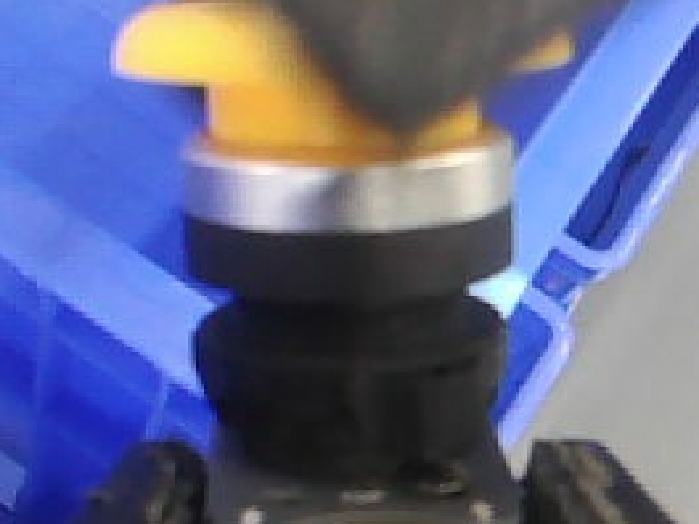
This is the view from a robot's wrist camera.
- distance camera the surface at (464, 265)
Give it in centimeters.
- 10.5 centimeters or so.
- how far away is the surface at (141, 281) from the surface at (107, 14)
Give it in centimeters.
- My estimate is 25.6 centimeters.
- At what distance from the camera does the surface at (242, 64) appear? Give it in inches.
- That's 4.2 inches.
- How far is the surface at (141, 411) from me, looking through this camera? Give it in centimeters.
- The surface at (141, 411) sits about 26.2 centimeters away.
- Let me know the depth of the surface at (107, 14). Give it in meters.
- Depth: 0.467 meters.
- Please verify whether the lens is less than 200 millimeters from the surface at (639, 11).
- no
